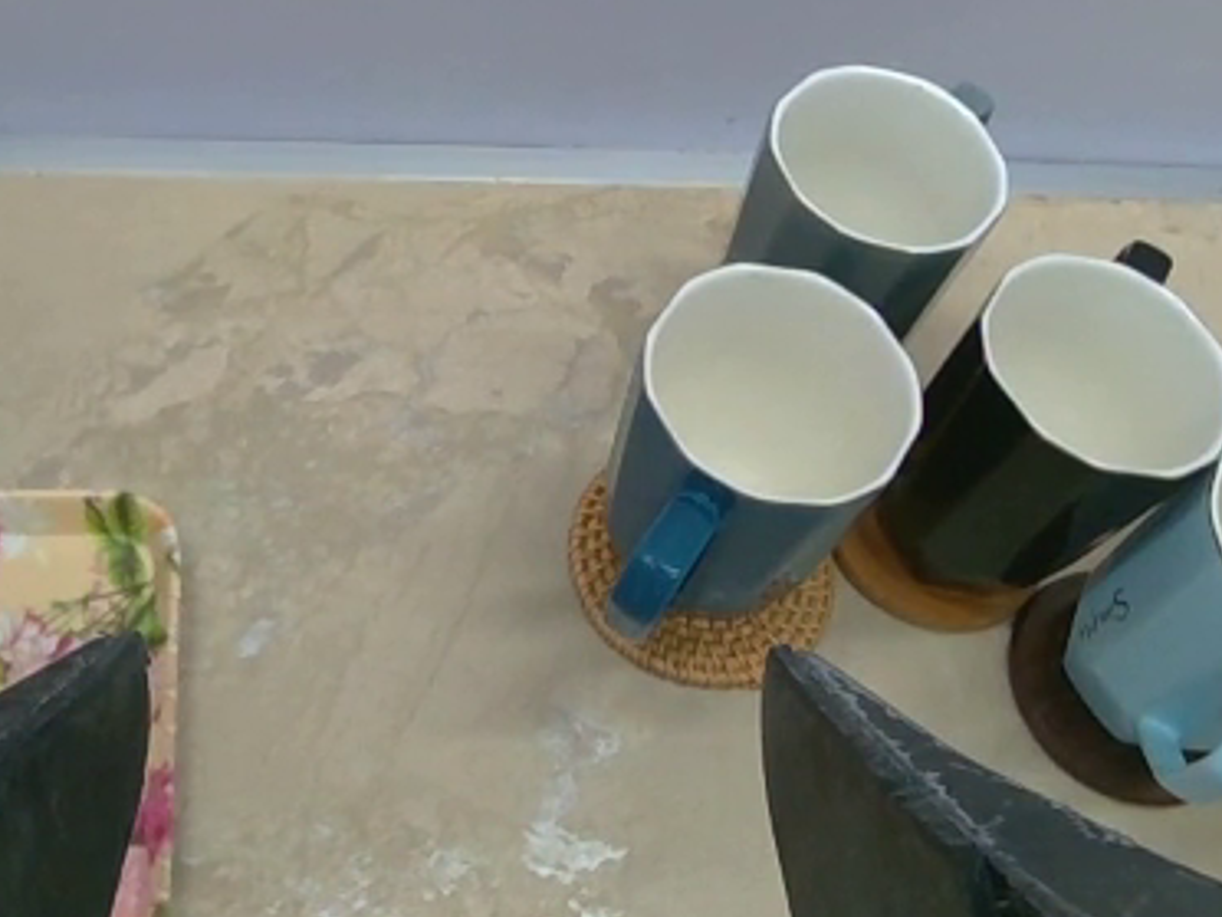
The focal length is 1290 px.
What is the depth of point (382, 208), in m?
0.537
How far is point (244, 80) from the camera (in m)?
0.543
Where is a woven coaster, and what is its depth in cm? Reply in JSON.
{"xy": [694, 649], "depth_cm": 45.0}
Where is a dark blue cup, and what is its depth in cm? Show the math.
Location: (770, 419)
Opposite edges: (630, 378), (837, 541)
Size in the image = √((837 − 630)² + (541 − 378)²) = 263 px
Physical size ≈ 7.7 cm
Depth = focal length × physical size / size in the image = 1290 × 7.7 / 263 = 37.8 cm
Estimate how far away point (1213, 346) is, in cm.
40.3
